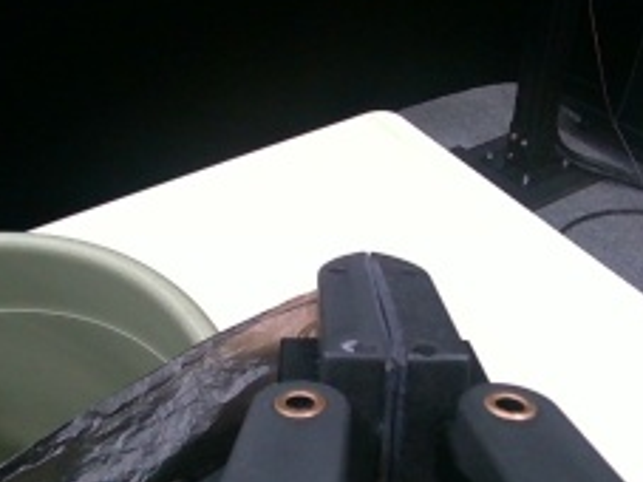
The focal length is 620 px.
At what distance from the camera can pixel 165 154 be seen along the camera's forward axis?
1263 mm

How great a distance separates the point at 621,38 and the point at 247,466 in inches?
64.13

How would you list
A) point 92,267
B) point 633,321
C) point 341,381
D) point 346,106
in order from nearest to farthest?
point 341,381 < point 92,267 < point 633,321 < point 346,106

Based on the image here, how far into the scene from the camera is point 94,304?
8.41 inches

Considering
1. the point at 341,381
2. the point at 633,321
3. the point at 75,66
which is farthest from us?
the point at 75,66

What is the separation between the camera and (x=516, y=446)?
0.206ft

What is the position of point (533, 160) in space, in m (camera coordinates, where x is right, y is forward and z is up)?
(0.552, 1.624, 0.209)

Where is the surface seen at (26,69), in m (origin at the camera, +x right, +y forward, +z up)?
(-0.510, 1.056, 0.296)

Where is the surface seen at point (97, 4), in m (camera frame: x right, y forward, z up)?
(-0.384, 1.052, 0.405)

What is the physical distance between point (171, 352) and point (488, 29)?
145.0 centimetres

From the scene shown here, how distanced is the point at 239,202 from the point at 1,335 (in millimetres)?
331

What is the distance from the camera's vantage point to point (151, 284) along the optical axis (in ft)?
0.626

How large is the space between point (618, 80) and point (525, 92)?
0.704ft

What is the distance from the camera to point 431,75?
4.833 feet

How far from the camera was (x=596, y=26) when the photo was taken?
4.785ft

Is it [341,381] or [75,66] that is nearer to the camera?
[341,381]

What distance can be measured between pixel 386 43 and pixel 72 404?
1247 millimetres

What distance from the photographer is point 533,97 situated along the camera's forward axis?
5.008 ft

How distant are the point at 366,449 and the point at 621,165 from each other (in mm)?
1709

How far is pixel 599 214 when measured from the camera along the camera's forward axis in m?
1.571

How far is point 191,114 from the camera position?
124.0 cm

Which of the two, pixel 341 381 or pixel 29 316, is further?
pixel 29 316

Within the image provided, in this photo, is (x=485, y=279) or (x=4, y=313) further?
(x=485, y=279)
